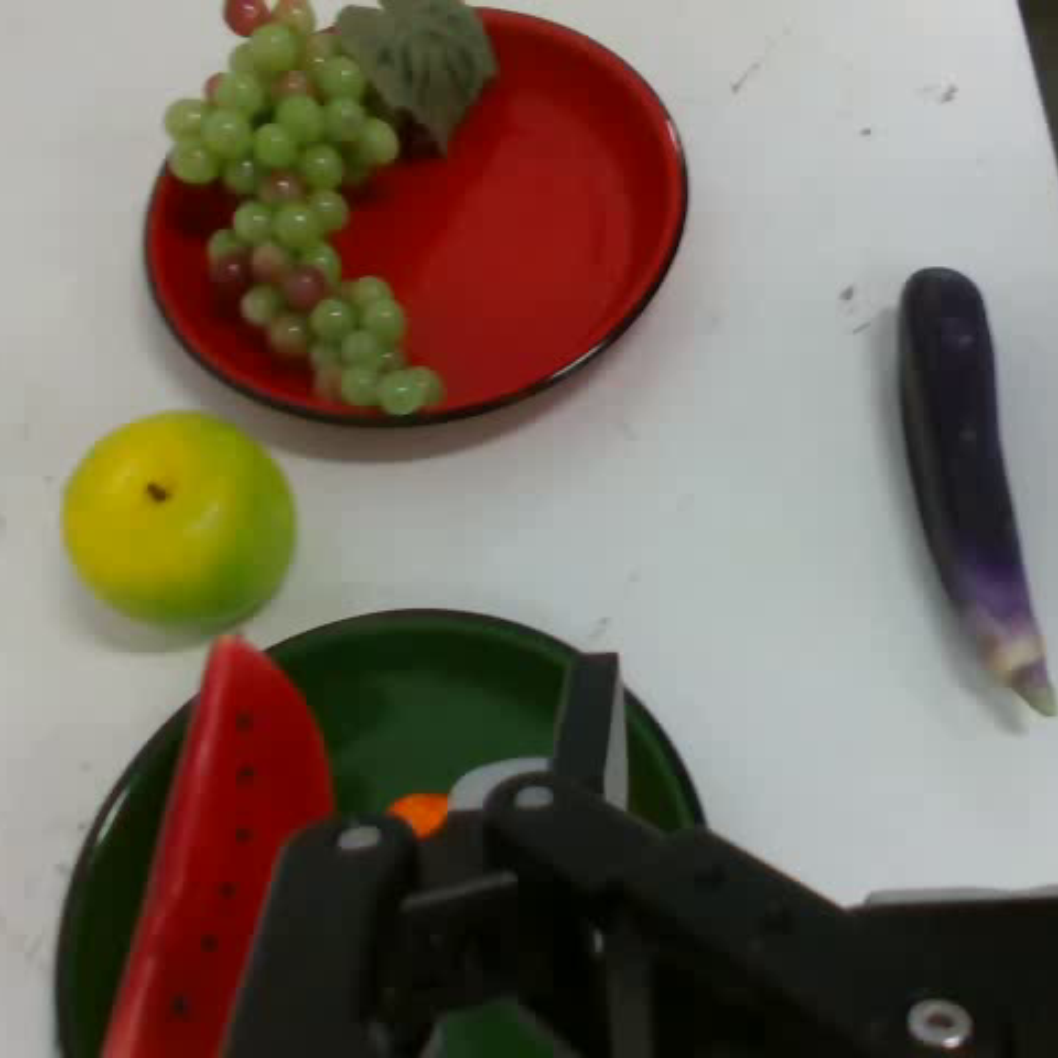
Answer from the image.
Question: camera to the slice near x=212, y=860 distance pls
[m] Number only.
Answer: 0.424

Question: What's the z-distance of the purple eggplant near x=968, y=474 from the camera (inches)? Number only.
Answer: 20.0

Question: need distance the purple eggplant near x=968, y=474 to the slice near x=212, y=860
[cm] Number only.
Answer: 29.8

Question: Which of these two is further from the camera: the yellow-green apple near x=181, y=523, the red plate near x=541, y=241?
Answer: red plate

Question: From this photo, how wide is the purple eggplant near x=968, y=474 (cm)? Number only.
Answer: 3.5

